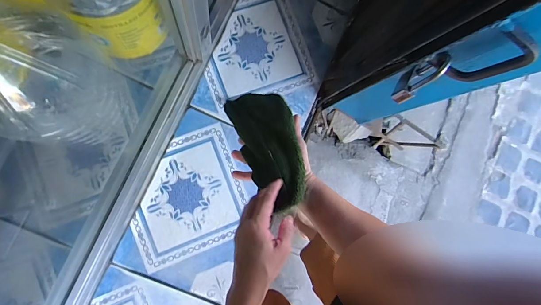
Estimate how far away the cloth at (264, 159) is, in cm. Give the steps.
Edge pixels: (249, 93), (295, 206)
Real span ≈ 20.2 cm
Span in the image = √((295 - 249)² + (206 - 93)²) = 122 px
Focal length ≈ 320 px
Distance from the camera = focal length · real span / span in the image = 320 · 20.2 / 122 = 53.0 cm
